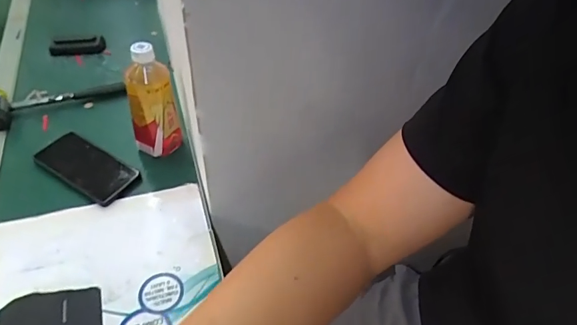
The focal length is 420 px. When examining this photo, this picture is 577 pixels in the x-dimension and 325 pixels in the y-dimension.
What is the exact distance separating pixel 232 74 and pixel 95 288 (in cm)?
32.5

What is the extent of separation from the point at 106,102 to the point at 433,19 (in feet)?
1.921

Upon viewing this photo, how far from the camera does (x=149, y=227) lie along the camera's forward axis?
60.3 centimetres

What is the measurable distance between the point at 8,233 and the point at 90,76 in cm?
39.1

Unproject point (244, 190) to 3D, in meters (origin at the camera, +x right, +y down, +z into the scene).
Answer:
(-0.067, 0.043, 0.631)

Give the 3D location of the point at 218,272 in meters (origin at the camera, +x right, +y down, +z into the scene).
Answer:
(-0.094, 0.148, 0.561)

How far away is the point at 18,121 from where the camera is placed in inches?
28.92

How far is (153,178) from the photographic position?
2.194 ft

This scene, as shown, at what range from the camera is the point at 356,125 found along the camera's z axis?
0.594m

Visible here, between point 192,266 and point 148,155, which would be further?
point 148,155

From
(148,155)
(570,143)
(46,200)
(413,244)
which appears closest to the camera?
(570,143)

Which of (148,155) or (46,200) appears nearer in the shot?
(46,200)

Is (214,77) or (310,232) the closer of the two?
(310,232)

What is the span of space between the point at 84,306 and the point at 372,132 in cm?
44.5

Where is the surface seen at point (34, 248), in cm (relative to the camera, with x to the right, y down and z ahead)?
(-34.6, 11.7, 57.2)

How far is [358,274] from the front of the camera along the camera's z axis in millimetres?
326

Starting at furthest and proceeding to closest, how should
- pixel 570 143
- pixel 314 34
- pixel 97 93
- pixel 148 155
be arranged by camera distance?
pixel 97 93
pixel 148 155
pixel 314 34
pixel 570 143

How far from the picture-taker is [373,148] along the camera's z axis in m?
0.640

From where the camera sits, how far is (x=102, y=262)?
56.6cm

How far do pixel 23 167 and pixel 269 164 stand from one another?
38.6 cm

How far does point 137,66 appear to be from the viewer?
0.598 meters

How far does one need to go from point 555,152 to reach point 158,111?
517mm

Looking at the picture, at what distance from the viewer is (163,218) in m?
0.617
